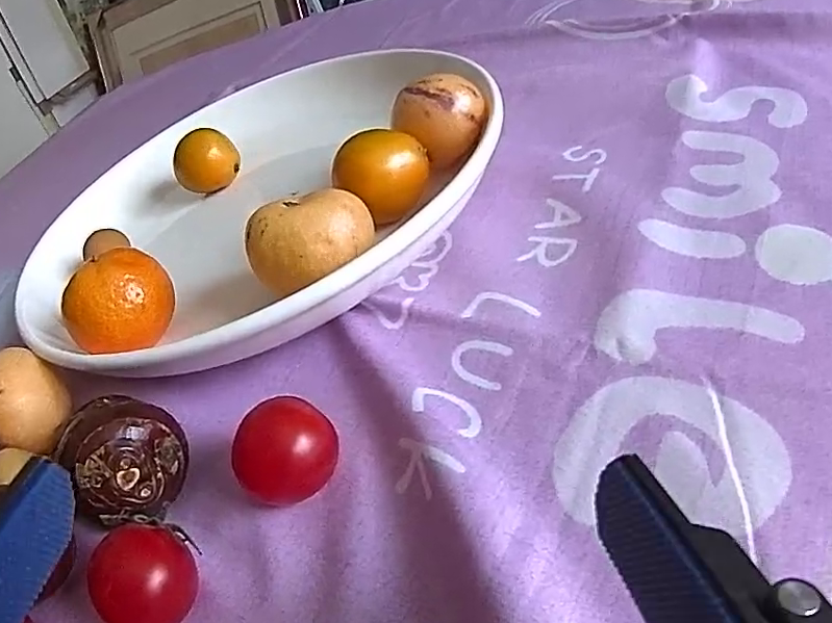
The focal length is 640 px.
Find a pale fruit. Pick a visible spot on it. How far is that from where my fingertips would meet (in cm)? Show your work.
Where the fingertips would meet: at (338, 460), depth ≈ 12.9 cm
Pale fruit: at (297, 240), depth ≈ 22.1 cm
Ahead = object depth − fingertip depth = 22.1 − 12.9 = 9.2 cm
Right of the fingertips ≈ -1.3 cm
Down from the fingertips ≈ -5.2 cm
Distance = √(ahead² + right² + down²) = √(9.2² + (-1.3)² + (-5.2)²) = 10.6 cm
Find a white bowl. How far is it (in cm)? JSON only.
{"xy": [285, 123], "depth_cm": 39.7}
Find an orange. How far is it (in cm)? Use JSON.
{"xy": [118, 301], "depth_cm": 24.3}
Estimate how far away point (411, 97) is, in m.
0.267
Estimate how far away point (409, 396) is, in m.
0.202
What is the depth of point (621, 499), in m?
0.096
